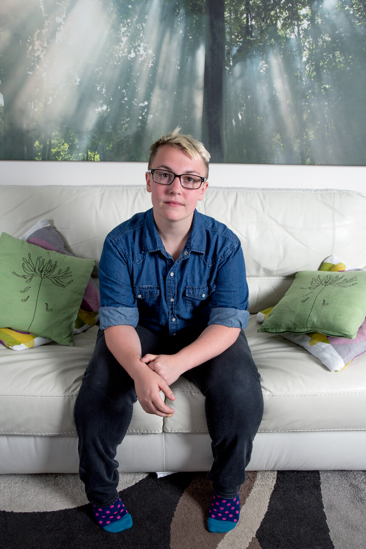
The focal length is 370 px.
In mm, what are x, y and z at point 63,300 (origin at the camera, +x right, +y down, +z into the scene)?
(-452, 99, 1382)

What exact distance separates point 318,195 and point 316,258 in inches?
11.6

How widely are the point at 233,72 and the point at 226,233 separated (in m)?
1.04

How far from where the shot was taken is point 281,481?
1202 millimetres

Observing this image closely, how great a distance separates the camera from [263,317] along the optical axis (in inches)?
58.9

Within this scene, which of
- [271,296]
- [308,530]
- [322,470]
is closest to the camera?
[308,530]

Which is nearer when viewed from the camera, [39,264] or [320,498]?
[320,498]

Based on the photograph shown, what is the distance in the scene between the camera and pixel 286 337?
4.46 feet

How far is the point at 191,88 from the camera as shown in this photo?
6.01ft

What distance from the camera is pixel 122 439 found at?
1041mm

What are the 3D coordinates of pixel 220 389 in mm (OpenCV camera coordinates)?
(104, 319, 1013)

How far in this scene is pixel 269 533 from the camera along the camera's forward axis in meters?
1.02

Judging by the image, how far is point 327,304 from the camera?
1241mm

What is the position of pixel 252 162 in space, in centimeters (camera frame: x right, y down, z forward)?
(37, -59, 193)

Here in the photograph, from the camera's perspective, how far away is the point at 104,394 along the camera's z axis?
100cm

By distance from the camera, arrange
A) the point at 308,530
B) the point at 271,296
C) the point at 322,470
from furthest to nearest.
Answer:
the point at 271,296, the point at 322,470, the point at 308,530

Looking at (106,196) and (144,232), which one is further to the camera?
(106,196)

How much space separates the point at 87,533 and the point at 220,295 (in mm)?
773

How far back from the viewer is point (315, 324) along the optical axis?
1214 mm

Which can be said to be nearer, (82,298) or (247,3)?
(82,298)

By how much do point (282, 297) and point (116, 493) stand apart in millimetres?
966

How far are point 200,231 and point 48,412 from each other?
0.72 meters

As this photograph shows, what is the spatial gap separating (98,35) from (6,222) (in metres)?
1.01
